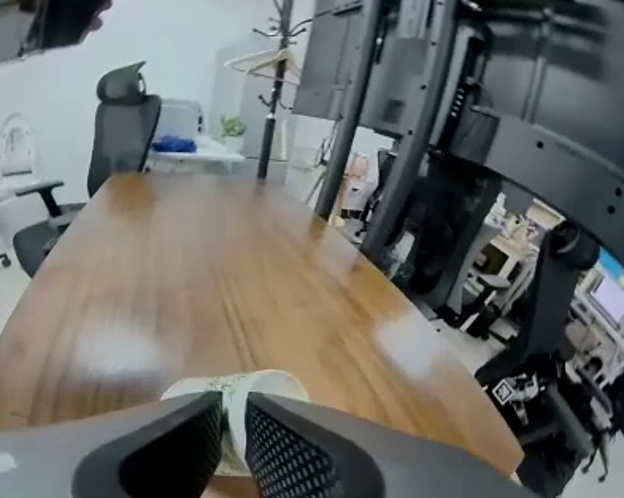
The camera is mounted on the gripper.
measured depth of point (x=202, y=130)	1856 millimeters
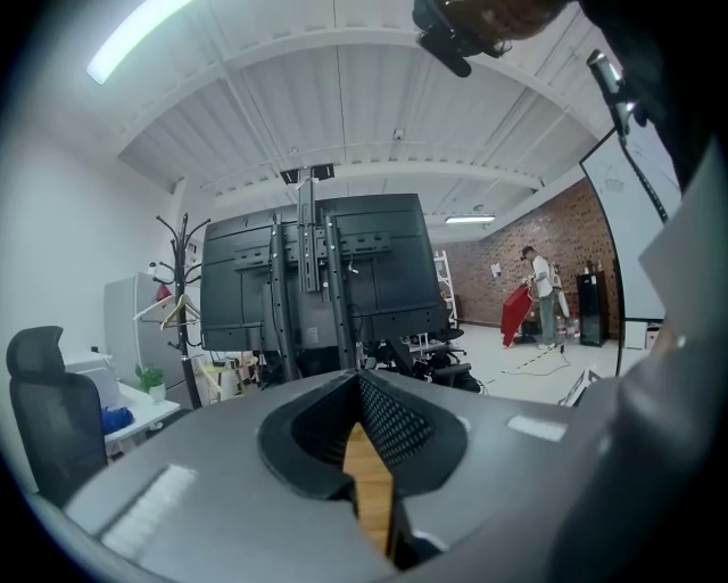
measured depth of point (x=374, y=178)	2069 millimeters
